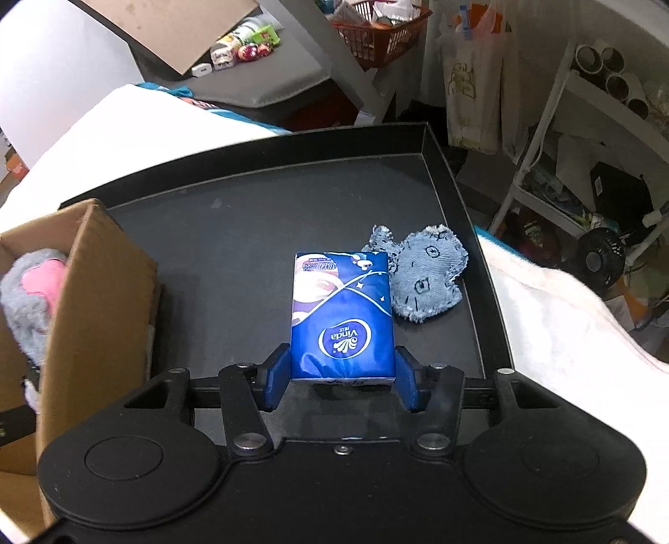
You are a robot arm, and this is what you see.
**Question:** If the cardboard box near 96,350 gets towed away from the middle of the image, which side goes last, right or left?
**Answer:** right

**Question:** Someone sharing the camera's viewpoint is told to glance toward the black tray near 224,219. With 12 o'clock straight ahead, should they glance nearer 3 o'clock or 9 o'clock?
**Answer:** 9 o'clock

